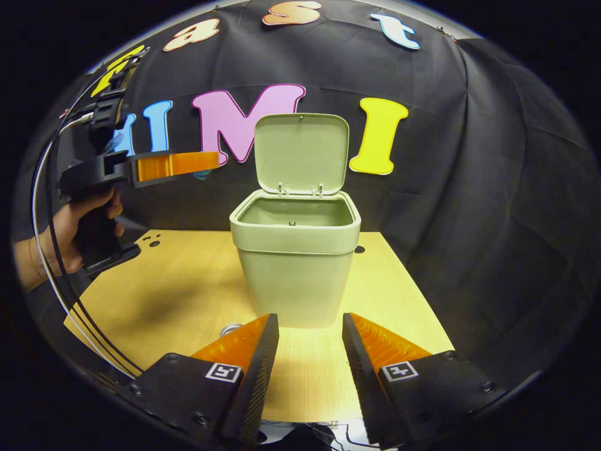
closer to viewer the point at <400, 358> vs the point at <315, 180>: The point at <400, 358>
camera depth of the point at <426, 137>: 52.3 centimetres
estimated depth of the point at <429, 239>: 72.1 centimetres
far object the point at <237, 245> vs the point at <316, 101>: The point at <316, 101>
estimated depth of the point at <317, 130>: 36.0 centimetres
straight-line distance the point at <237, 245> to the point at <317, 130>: 28.9 centimetres
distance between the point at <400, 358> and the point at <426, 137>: 72.3 centimetres
